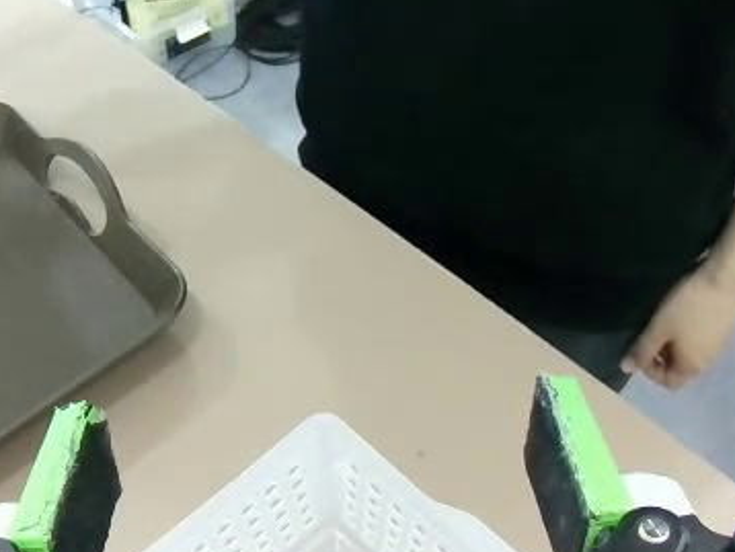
- Need the camera-distance difference: the spot at (450, 409) minus the spot at (89, 434).
- 24.7 cm more distance.
- Using depth, how far is the spot at (284, 64) from the spot at (450, 409)?
- Somewhere around 179.1 cm.
- Let me know how far beyond the spot at (573, 144) the spot at (29, 187) sits along the viewing direction.
- It's 6.3 cm deeper.
